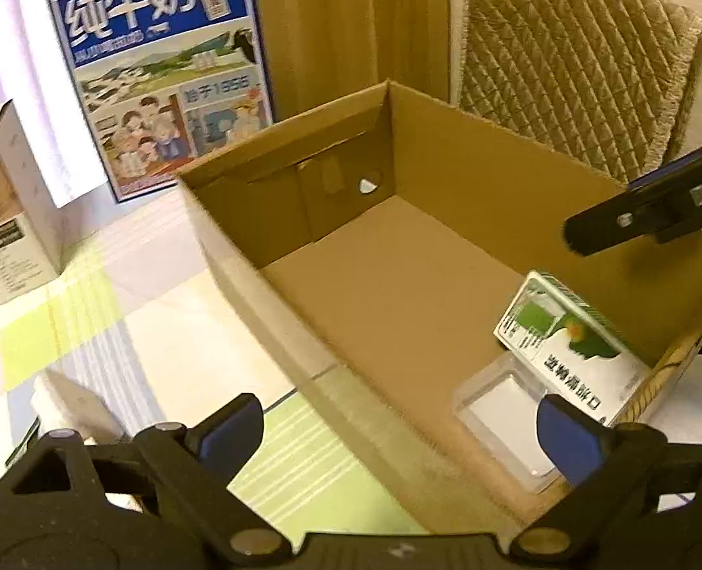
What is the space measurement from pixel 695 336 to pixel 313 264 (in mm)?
330

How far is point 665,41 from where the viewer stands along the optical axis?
519 mm

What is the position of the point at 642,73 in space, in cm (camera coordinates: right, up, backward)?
(41.3, 30.9, -57.3)

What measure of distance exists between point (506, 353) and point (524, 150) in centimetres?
15.3

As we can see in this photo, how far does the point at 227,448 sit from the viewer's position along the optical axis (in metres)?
0.114

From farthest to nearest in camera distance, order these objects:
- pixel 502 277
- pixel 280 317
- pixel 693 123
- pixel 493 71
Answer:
pixel 493 71, pixel 693 123, pixel 502 277, pixel 280 317

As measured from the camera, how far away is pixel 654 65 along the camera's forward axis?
550mm

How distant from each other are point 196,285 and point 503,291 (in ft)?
0.925

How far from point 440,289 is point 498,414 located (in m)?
0.129

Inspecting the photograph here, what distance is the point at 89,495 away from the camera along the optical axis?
0.221ft

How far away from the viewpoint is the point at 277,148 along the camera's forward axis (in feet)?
1.293

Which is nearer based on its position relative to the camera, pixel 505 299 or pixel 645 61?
pixel 505 299

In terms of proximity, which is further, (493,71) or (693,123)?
(493,71)

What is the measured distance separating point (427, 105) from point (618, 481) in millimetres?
381

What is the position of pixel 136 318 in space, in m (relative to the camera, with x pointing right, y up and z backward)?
(-0.203, -0.031, -0.433)

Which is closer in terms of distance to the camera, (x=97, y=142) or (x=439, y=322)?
(x=439, y=322)

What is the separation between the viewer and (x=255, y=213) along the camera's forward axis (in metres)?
0.417

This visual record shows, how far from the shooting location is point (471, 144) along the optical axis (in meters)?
0.382

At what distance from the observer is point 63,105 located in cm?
117.1

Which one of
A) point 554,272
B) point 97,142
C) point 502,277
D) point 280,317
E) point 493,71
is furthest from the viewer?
point 493,71

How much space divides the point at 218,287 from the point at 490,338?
0.811ft

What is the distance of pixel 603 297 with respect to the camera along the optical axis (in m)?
0.343

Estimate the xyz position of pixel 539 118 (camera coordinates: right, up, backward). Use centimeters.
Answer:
(31.7, 28.7, -76.5)
